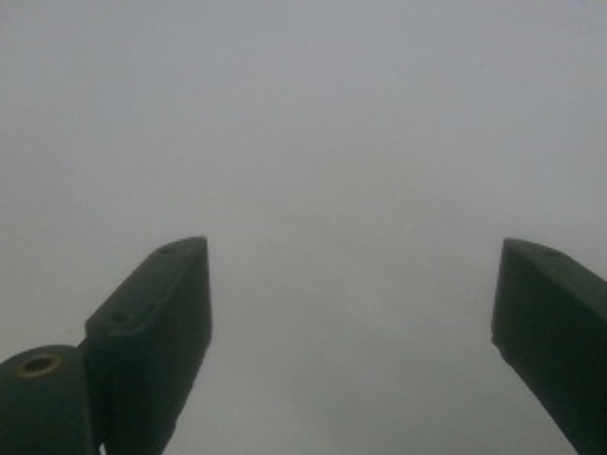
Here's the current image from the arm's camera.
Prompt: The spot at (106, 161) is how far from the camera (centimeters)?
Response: 23.3 cm from the camera.

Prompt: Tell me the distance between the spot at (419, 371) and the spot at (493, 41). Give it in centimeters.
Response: Around 20.1 cm.

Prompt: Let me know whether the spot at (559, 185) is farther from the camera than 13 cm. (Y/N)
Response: Y

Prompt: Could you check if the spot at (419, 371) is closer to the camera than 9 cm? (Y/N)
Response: N

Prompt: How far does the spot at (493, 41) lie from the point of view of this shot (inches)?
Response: The camera is 10.4 in from the spot at (493, 41).

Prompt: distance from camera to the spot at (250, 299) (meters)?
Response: 0.182 m.

